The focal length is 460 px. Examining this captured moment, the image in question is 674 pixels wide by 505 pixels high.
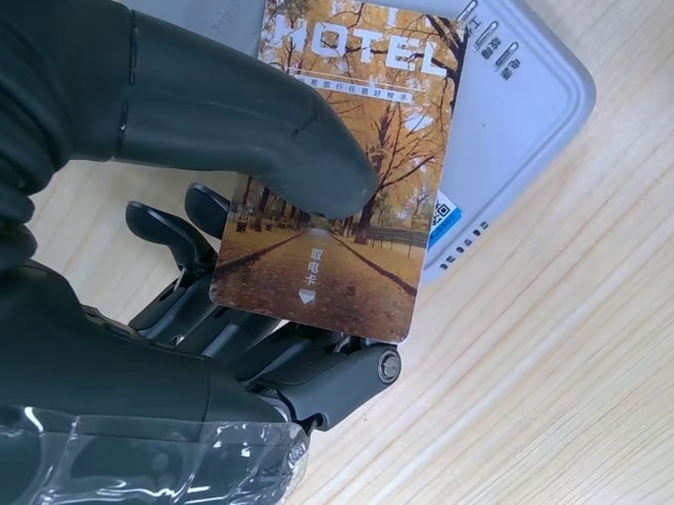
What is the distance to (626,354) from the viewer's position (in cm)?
18.8

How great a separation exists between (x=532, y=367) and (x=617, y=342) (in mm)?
37

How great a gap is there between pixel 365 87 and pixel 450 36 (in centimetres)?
2.9

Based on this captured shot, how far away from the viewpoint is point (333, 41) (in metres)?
0.137

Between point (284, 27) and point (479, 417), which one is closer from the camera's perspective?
point (284, 27)

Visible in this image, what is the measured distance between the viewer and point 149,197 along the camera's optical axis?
0.625 ft

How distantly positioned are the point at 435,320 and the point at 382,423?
0.056m

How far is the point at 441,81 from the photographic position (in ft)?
0.441

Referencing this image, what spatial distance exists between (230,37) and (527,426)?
0.203 m

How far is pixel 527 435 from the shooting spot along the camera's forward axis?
0.203 meters

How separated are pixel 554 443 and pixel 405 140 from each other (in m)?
0.161

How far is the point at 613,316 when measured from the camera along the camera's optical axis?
0.183 metres

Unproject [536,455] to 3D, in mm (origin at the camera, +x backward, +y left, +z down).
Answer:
(-205, -93, 94)

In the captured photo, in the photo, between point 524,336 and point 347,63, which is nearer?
point 347,63

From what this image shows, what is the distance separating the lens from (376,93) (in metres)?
0.136

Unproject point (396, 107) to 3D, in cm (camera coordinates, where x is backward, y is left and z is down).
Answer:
(-13.5, -1.8, -4.3)

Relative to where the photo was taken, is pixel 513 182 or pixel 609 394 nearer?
pixel 513 182

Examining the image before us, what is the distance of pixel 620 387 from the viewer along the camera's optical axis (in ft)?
0.633

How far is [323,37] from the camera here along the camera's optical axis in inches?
5.41

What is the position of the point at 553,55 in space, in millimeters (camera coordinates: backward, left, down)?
(-136, -66, -60)
